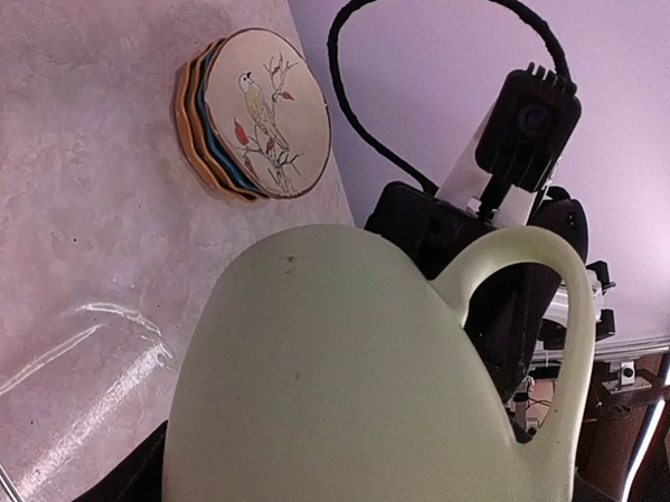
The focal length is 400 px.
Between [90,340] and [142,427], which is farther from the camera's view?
[142,427]

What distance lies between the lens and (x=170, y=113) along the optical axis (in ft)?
1.184

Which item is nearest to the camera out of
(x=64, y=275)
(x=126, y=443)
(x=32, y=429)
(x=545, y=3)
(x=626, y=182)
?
(x=32, y=429)

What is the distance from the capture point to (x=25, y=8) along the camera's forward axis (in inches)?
8.01

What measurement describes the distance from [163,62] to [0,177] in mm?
215

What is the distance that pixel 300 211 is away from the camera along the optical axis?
1.923ft

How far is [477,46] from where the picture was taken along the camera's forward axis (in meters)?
0.600

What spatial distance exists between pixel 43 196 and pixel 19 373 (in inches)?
5.14

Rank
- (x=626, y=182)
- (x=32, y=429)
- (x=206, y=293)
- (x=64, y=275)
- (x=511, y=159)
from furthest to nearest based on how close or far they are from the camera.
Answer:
(x=626, y=182) > (x=206, y=293) > (x=64, y=275) > (x=32, y=429) > (x=511, y=159)

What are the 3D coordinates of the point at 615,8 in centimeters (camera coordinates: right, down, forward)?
(48.5, -41.4, 46.7)

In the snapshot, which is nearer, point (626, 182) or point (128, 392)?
point (128, 392)

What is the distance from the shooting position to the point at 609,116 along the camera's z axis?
0.559 meters

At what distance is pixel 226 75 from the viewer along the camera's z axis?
1.191ft

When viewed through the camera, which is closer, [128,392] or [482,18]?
[128,392]

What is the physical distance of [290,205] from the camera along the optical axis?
558mm

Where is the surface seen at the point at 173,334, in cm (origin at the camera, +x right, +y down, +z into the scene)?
(-15.1, 7.9, 34.6)

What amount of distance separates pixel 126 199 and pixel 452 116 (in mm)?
574

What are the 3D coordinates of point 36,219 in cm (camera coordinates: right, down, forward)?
(-21.7, -2.2, 23.0)

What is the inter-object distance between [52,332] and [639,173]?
2.856ft

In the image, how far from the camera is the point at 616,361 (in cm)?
76.2

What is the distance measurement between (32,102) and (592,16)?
30.71 inches

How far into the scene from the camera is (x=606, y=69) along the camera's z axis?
1.723 feet
